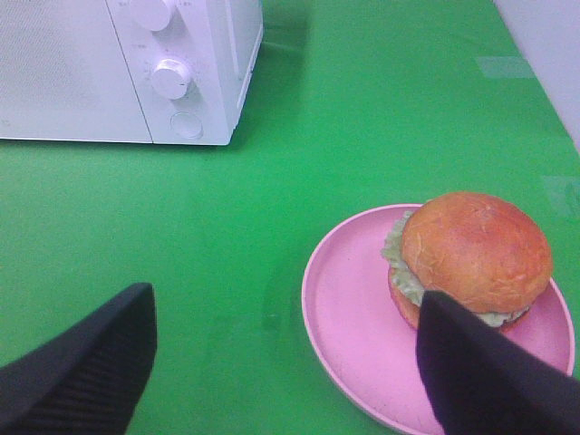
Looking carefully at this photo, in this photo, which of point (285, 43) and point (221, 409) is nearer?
point (221, 409)

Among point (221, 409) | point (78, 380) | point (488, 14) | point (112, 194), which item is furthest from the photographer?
point (488, 14)

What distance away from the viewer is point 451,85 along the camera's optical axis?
606mm

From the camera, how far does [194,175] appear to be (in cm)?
51.2

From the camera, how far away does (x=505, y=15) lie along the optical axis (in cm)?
71.4

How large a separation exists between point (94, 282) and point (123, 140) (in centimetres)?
18.2

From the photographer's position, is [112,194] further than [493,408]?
Yes

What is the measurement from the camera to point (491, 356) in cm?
8.8

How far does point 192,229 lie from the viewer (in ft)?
1.503

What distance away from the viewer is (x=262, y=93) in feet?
2.017

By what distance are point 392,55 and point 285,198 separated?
0.317 metres

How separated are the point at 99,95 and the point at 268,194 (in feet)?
0.686

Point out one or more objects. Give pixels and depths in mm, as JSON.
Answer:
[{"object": "burger", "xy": [470, 250], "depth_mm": 302}, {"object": "pink plate", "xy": [354, 317], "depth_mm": 383}]

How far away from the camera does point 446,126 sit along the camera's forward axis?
0.551 meters

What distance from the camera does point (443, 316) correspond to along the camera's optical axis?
0.347 feet

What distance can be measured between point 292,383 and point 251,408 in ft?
0.114

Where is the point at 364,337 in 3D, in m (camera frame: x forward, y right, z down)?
(0.371, 0.061, 0.112)

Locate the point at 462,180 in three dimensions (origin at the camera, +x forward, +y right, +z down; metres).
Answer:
(0.488, 0.184, -0.021)
